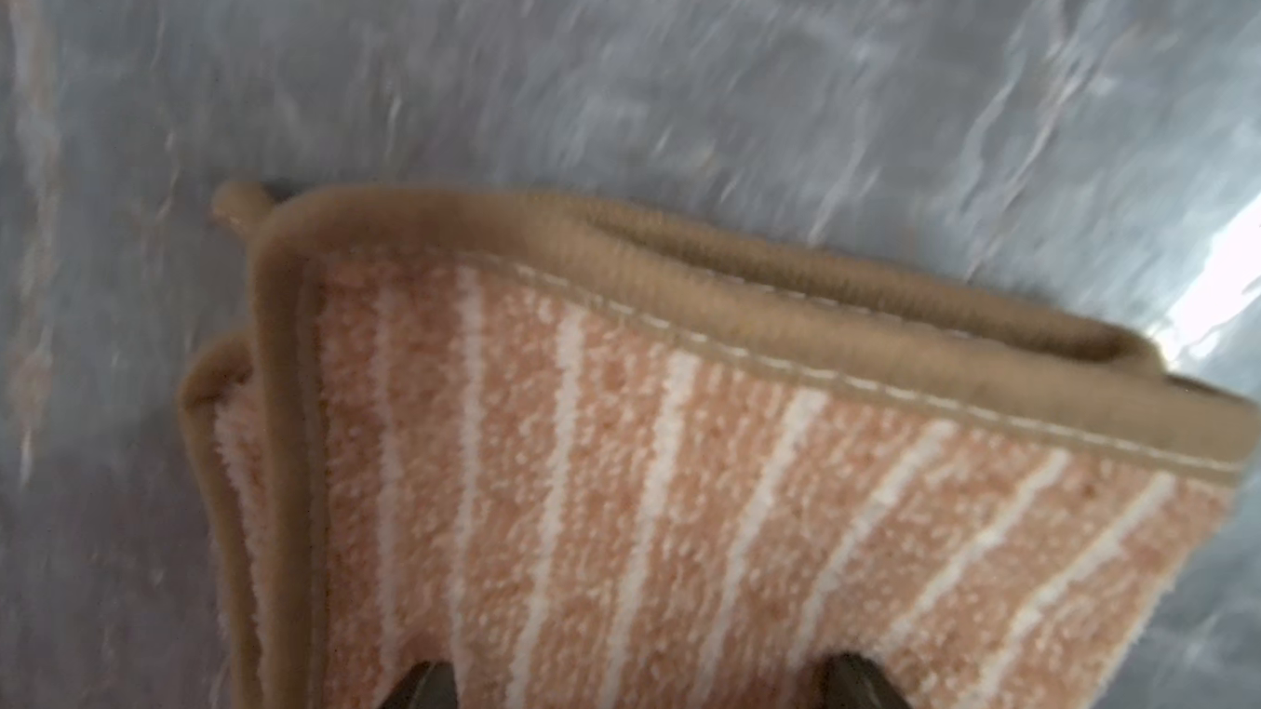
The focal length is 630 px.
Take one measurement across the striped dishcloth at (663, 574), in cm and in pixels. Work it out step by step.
Physical size: about 15.4 cm
Endpoints: (202, 490), (1121, 658)
Size in pixels = sqrt((1121 - 202)^2 + (658 - 490)^2) = 934 px
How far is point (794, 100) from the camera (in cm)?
8.6
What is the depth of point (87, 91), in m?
0.111
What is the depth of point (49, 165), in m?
0.117
